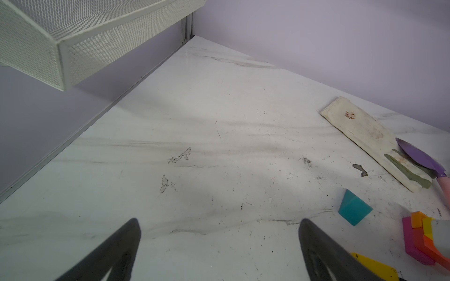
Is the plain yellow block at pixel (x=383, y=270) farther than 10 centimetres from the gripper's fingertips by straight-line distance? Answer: yes
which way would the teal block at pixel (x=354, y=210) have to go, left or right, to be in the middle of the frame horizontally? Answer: left
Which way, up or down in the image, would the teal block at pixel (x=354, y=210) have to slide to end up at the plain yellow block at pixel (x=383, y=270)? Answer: down
